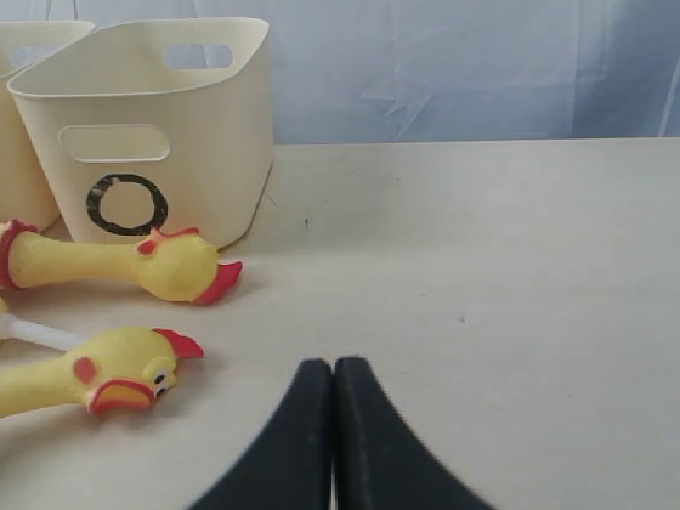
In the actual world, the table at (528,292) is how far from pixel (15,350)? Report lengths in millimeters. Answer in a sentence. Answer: A string stretched from the table at (528,292) to pixel (15,350) would measure 365 millimeters.
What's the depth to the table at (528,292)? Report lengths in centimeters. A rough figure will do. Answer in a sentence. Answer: The table at (528,292) sits 44 centimeters from the camera.
